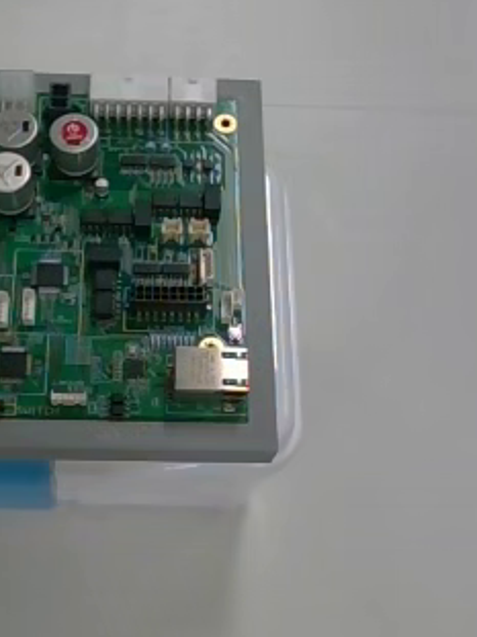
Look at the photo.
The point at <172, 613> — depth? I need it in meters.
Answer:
0.378 m
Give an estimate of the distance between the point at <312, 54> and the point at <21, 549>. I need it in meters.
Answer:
0.364 m
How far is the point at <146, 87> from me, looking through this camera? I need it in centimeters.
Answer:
32.8 cm
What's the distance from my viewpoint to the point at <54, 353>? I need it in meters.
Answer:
0.281 m
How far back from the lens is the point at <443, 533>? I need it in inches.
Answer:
16.2 in
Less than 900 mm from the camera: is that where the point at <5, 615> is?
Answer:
yes
